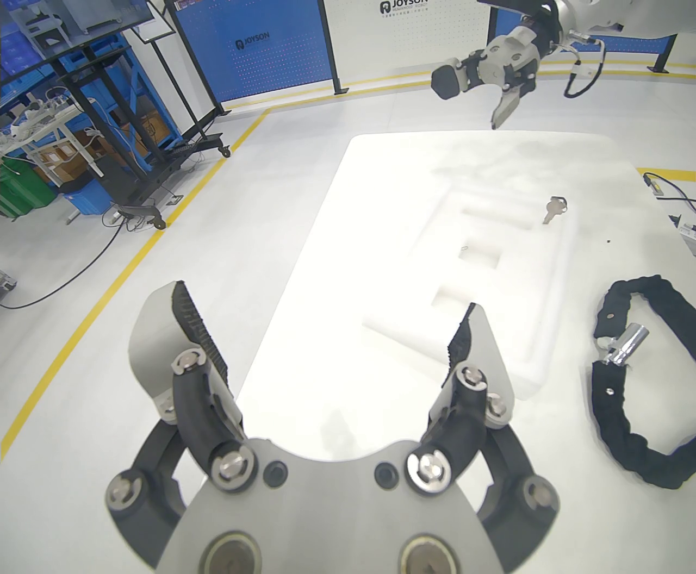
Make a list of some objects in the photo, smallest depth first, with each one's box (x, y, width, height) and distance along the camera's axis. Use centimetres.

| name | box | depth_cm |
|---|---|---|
| white foam tray | [240, 141, 338, 317] | 35.8 |
| black rolling stand | [51, 42, 180, 187] | 182.5 |
| cardboard box | [89, 138, 38, 29] | 204.8 |
| cardboard box | [52, 154, 37, 28] | 207.5 |
| blue plastic bin | [65, 180, 47, 35] | 215.4 |
| cardboard box | [121, 111, 50, 46] | 243.8 |
| blue partition panel | [175, 0, 156, 102] | 261.2 |

